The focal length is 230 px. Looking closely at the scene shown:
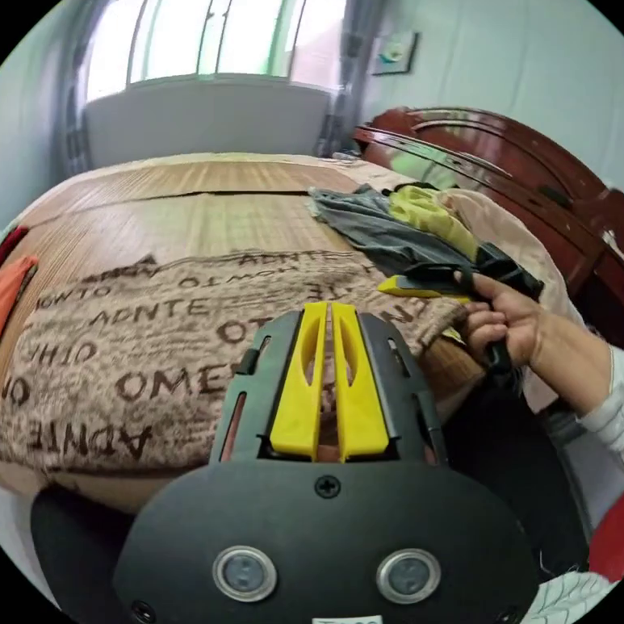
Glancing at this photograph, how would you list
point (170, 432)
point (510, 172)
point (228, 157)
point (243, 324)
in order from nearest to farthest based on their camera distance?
point (170, 432)
point (243, 324)
point (510, 172)
point (228, 157)

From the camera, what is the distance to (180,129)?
1.695 m

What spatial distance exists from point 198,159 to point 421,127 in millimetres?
1734

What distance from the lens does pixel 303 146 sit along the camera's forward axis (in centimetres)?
227.2

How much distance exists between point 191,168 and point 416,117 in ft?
5.843

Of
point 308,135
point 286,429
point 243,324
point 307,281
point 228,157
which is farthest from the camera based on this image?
point 308,135

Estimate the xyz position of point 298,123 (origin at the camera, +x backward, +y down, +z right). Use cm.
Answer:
(-206.8, -213.7, -18.9)

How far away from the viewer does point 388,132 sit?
5.137 ft

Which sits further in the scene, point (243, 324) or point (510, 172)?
point (510, 172)

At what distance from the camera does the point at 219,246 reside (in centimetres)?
51.9

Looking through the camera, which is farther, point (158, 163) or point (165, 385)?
point (158, 163)

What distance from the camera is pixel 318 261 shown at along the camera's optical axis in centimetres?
47.8

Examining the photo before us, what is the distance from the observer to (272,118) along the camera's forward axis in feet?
6.391

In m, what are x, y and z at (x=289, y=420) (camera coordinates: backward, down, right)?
(-0.068, 0.034, -0.008)

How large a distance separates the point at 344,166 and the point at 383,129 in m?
0.710

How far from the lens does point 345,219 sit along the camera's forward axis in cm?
63.7

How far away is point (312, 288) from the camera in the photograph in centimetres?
40.6

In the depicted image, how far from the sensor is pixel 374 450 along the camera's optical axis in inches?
2.36

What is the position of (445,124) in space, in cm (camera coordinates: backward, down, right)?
(-115.1, -138.3, 95.6)

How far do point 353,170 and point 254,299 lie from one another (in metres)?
1.647

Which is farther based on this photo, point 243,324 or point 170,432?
point 243,324

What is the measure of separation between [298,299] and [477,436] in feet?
1.269

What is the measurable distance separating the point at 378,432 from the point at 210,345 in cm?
26.9
